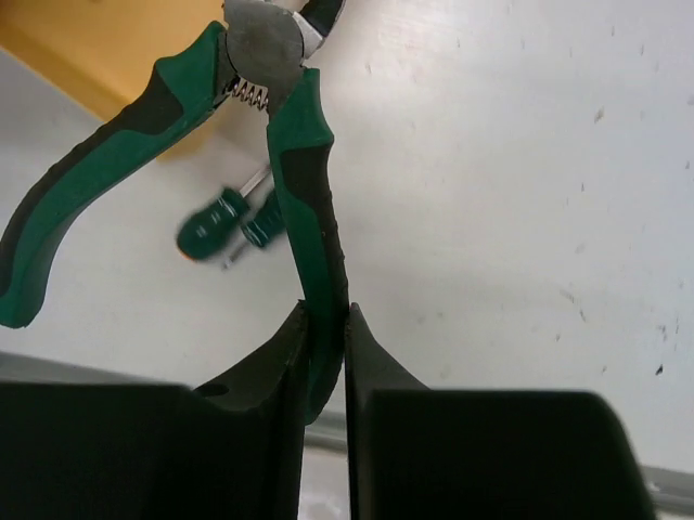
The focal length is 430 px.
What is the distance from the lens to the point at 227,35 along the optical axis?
0.307 feet

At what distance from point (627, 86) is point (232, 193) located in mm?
290

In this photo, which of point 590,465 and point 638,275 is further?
point 638,275

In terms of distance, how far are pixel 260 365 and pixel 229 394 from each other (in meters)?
0.018

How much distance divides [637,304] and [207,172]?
13.87 inches

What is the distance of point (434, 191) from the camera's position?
0.318 meters

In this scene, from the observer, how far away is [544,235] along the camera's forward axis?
324 mm

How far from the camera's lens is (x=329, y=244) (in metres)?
0.127

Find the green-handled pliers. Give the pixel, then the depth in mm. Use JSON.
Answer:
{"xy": [294, 142], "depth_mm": 106}

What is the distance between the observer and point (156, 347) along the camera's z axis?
1.176 feet

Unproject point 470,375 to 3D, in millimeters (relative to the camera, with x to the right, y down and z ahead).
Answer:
(104, 92, 357)

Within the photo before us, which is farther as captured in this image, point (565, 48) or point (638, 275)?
point (638, 275)

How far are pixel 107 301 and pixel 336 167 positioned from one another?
0.718 feet

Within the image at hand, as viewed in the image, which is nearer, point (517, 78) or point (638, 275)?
point (517, 78)

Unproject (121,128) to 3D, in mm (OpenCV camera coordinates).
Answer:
(-56, -34, 105)

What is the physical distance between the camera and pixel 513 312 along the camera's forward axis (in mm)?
341

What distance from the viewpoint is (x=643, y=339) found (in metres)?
0.344

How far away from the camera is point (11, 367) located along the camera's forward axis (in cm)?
36.8
